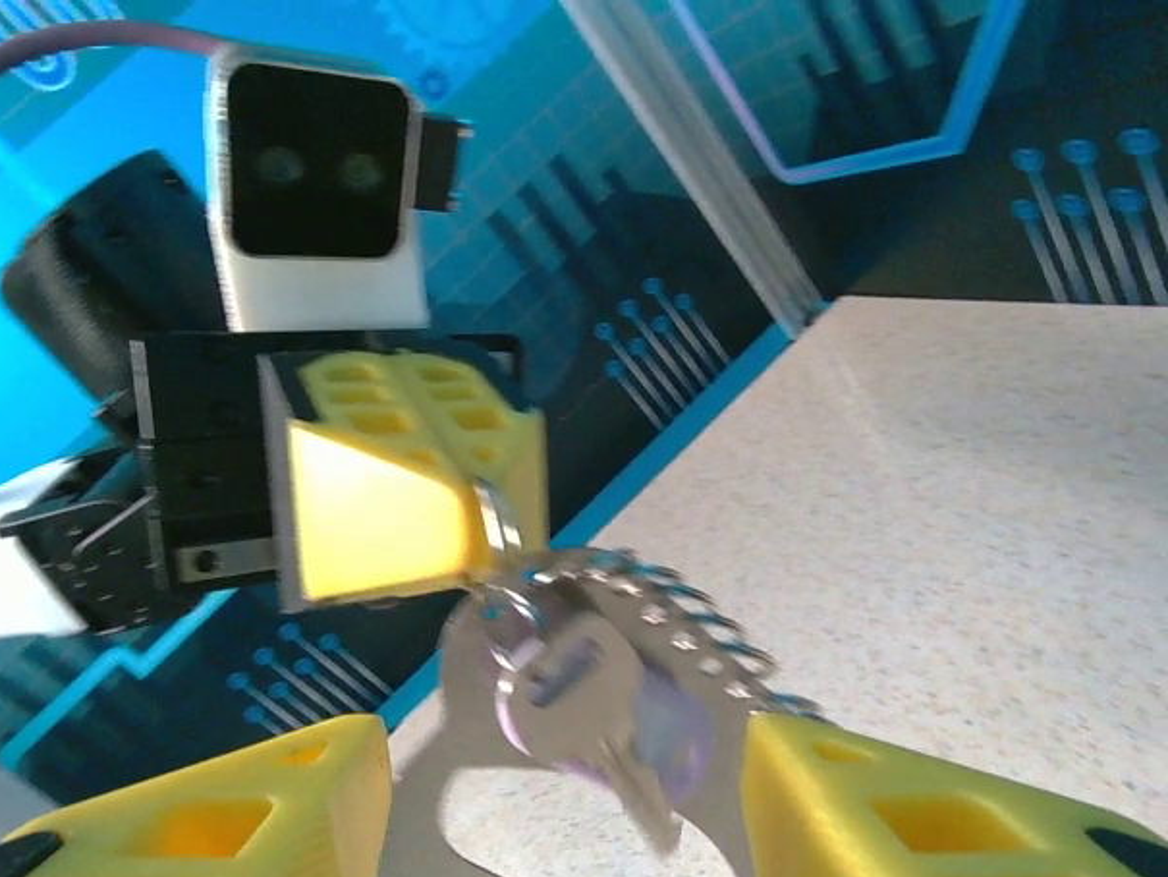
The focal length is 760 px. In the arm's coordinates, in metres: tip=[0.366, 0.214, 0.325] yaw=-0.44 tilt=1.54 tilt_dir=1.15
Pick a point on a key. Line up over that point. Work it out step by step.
Key: at (570, 704)
Where the gripper would land: below the image
Gap right in the image ≈ -0.011 m
Gap up in the image ≈ 0.027 m
Image right, in the arm's axes = (cos(yaw), sin(yaw)) = (cos(-0.44), sin(-0.44)) = (0.905, -0.426)
Image up, in the arm's axes = (-sin(yaw), cos(yaw)) = (0.426, 0.905)
Move = gap right × image right + gap up × image up = -0.011 × (0.905, -0.426) + 0.027 × (0.426, 0.905) = (0.002, 0.029) m
New position = tip + move = (0.366, 0.214) + (0.002, 0.029) = (0.368, 0.243) m
Length of the move = √(0.002² + 0.029²) = 0.029 m
Lined up before the move (within 0.02 m)? 0.029 ≥ 0.02, so no
